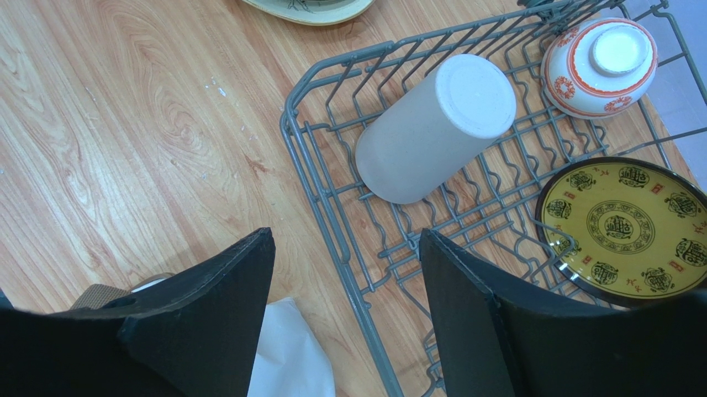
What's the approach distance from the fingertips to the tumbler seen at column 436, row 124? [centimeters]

10 centimeters

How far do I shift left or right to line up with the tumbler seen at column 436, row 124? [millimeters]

right: 56 millimeters

